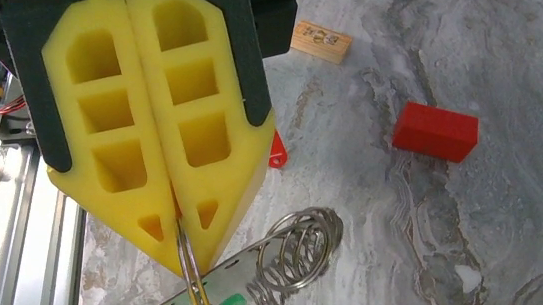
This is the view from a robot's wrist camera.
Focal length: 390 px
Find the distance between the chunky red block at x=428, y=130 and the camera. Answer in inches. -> 13 inches.
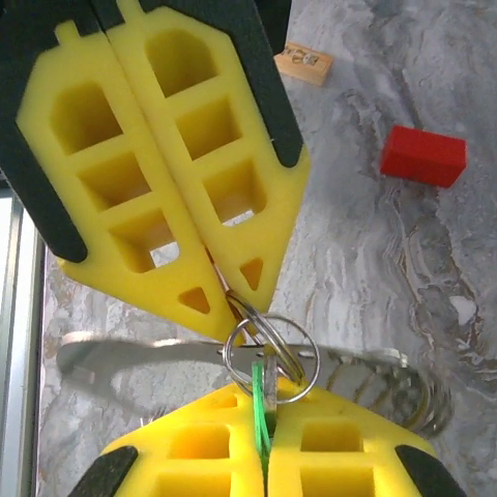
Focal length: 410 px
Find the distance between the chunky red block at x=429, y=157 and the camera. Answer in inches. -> 12 inches.
